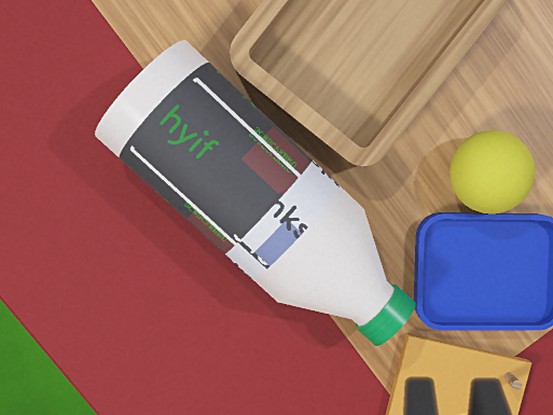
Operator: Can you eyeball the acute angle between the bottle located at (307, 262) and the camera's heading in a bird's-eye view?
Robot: 44°
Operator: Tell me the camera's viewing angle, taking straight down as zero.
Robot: 4°
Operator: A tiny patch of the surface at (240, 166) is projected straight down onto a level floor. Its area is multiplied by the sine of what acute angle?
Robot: 78°
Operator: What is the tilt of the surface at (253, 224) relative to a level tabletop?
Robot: 16°
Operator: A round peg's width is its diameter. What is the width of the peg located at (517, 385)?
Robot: 0.5 cm
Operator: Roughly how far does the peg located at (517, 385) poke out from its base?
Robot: 1.5 cm
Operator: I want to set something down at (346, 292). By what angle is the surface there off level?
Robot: 30°
